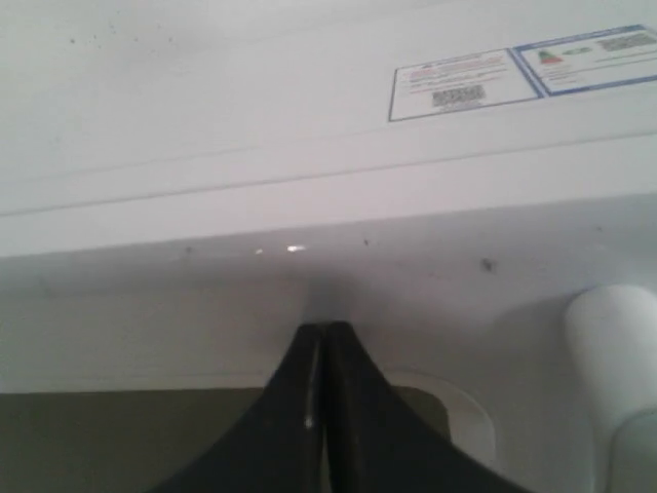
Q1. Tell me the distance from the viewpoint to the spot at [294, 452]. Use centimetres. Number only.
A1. 6.9

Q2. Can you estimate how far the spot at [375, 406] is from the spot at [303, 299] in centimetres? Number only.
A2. 4.0

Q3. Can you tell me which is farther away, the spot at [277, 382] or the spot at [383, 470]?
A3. spot at [277, 382]

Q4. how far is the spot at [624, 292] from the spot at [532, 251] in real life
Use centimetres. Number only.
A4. 2.0

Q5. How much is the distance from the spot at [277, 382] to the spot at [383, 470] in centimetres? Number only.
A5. 3.1

